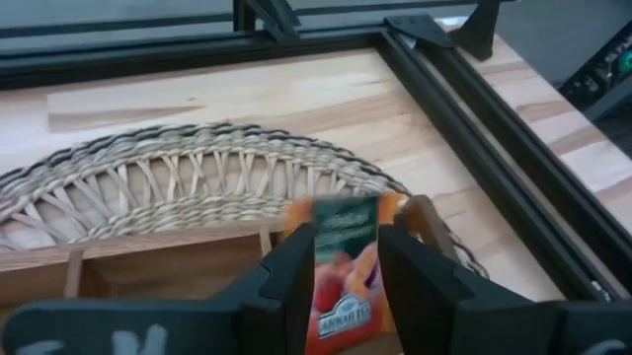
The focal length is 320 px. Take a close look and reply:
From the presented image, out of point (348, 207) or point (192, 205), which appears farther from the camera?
point (192, 205)

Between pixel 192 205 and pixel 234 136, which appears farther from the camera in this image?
pixel 234 136

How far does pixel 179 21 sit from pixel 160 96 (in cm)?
164.4

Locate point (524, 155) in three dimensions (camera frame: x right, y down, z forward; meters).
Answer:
(0.184, -0.021, 0.282)

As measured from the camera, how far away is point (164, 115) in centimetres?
24.5

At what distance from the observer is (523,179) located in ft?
0.909

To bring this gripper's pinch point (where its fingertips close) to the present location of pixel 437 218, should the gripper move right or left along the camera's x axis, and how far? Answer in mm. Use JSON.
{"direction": "right", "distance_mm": 49}

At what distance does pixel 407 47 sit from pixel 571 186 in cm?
19.5

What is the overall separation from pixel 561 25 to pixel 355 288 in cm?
318.9

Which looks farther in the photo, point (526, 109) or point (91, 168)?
point (526, 109)

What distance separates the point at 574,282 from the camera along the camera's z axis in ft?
0.717

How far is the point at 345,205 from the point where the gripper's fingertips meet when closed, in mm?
41

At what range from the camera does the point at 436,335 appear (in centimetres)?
6.6

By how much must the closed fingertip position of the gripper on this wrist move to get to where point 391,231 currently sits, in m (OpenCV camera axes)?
(0.012, -0.003, -0.010)

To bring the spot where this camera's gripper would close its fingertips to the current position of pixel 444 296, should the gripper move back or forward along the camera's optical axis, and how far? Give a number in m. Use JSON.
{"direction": "back", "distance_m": 0.047}

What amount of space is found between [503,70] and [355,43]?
0.607 ft

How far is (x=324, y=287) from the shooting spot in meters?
0.138

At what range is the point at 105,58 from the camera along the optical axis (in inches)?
9.85

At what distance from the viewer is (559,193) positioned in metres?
0.262

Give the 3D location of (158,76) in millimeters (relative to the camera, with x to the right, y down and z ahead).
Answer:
(-132, -86, 266)

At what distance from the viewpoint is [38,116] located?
8.85 inches

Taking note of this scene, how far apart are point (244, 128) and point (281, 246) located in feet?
0.583

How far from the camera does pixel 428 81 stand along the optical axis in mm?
308

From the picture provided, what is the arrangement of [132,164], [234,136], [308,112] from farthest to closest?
1. [308,112]
2. [234,136]
3. [132,164]

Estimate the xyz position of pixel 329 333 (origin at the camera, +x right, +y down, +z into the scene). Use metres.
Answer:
(0.005, 0.066, 0.136)

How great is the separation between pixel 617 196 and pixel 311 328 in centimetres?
32.3

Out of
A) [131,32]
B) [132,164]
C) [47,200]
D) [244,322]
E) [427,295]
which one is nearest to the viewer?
[244,322]
